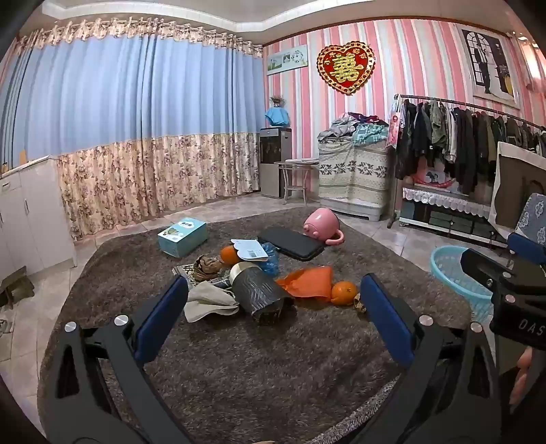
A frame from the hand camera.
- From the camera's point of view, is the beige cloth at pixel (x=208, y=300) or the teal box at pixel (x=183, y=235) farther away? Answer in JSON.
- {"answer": "teal box"}
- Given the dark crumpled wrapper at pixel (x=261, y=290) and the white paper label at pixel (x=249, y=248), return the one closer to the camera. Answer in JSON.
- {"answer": "dark crumpled wrapper"}
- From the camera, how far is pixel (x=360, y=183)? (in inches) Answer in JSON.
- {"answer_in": 80.5}
